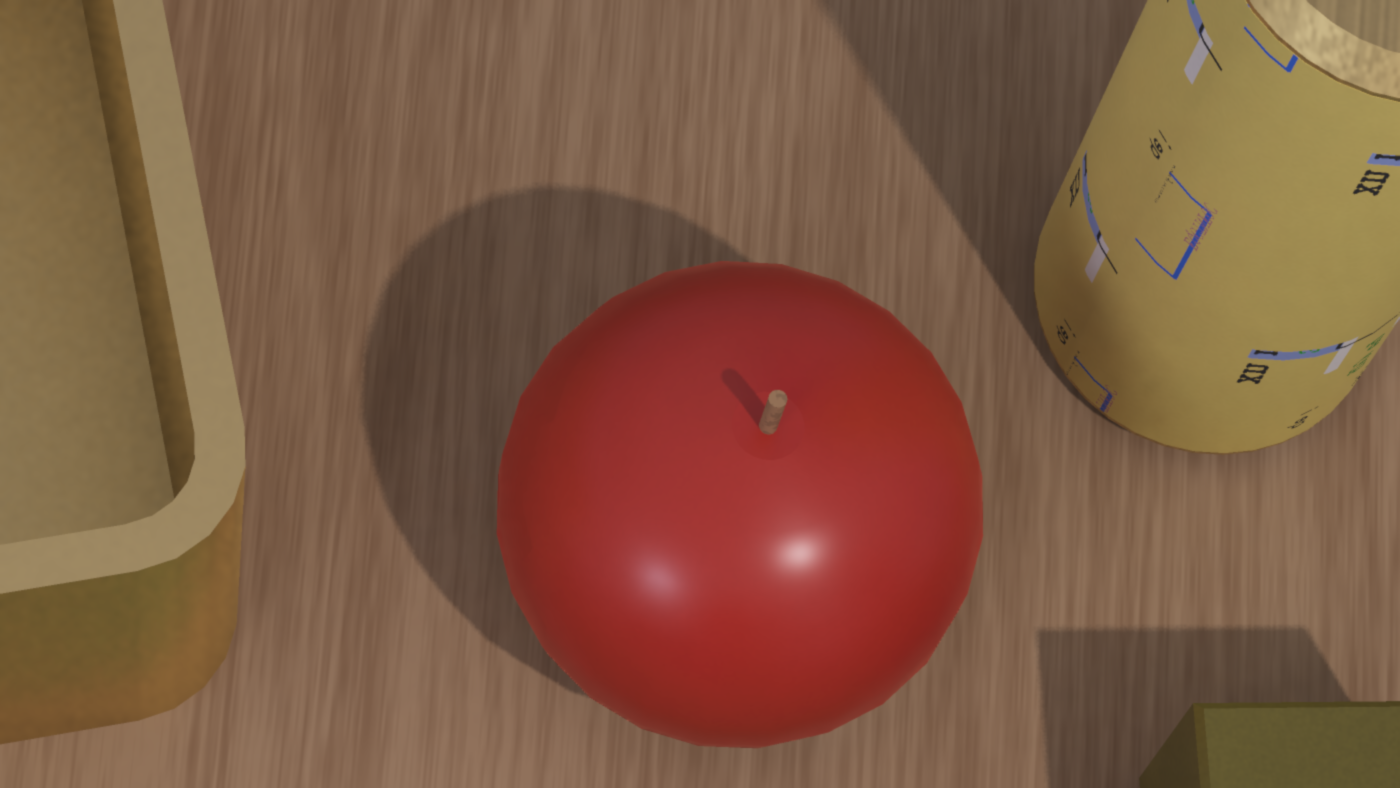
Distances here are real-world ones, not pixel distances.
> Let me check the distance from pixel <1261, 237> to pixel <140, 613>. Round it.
around 16 cm
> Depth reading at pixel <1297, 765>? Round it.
around 62 cm
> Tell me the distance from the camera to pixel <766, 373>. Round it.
around 61 cm
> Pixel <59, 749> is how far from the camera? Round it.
around 64 cm
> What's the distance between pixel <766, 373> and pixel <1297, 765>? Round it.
around 9 cm
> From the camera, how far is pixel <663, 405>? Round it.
around 61 cm
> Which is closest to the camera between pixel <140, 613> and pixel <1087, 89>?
pixel <140, 613>
